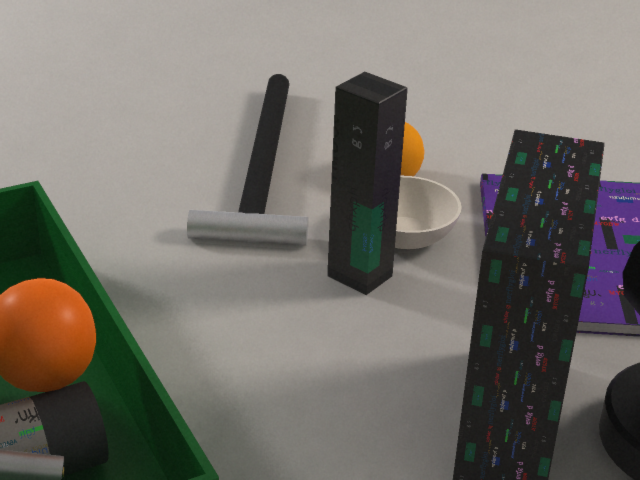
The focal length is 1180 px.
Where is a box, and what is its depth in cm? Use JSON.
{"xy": [528, 307], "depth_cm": 74.3}
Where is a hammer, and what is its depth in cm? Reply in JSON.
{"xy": [256, 188], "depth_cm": 113.2}
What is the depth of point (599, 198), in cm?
116.2
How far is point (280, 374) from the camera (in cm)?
94.3
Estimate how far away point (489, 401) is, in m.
0.791
